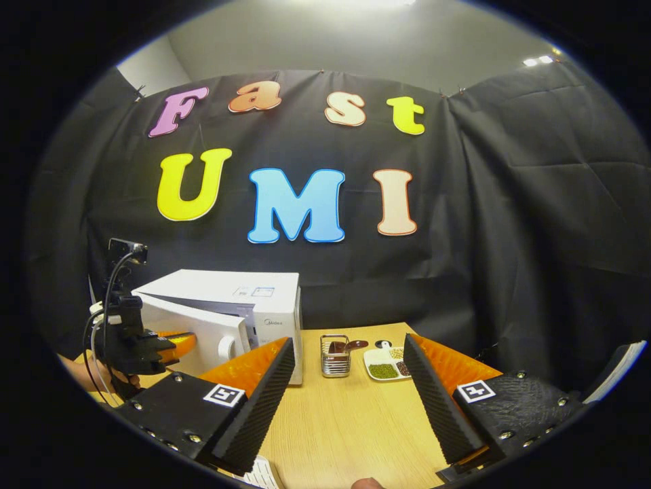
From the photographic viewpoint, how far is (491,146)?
657 mm

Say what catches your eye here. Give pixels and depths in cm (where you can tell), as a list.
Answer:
- cloth wall (521, 225): 57.8 cm
- counter (352, 422)
- smaller ceiling light (534, 62)
- ceiling lamp (352, 3)

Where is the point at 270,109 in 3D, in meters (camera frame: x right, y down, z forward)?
(-0.252, -0.645, 0.741)

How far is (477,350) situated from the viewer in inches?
27.02

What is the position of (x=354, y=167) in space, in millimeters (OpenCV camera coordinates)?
(106, -339, 792)

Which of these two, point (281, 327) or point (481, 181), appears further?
point (481, 181)

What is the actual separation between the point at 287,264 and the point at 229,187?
38.4 centimetres

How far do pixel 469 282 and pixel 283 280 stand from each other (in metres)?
0.78

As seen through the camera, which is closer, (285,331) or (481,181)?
(285,331)

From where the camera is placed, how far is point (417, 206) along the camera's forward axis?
2.681 ft

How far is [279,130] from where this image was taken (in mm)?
748

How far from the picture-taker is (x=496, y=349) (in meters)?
0.58

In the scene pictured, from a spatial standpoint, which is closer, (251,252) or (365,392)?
(365,392)

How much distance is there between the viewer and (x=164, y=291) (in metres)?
0.39

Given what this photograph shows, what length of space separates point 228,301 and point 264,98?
3.043 ft

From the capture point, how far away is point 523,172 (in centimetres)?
53.3

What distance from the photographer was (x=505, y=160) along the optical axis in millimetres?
605

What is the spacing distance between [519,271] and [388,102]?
1.03 metres
